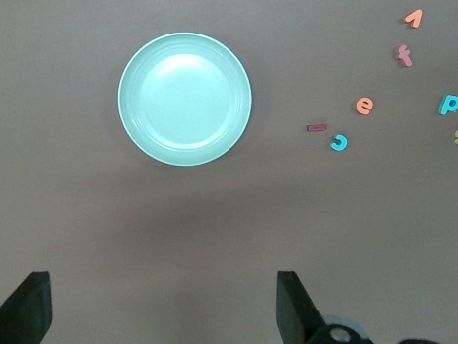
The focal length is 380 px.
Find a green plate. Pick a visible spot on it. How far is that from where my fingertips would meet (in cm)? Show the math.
Where the fingertips would meet: pixel (165, 279), depth ≈ 16.4 cm
Green plate: pixel (184, 92), depth ≈ 58.1 cm
Forward = object depth − fingertip depth = 58.1 − 16.4 = 41.7 cm
Right of the fingertips ≈ 0.4 cm
Down from the fingertips ≈ -12.8 cm
Distance = √(forward² + right² + down²) = √(41.7² + 0.4² + (-12.8)²) = 43.6 cm
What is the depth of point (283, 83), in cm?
58.2
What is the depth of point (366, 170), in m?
0.602
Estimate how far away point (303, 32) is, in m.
0.569
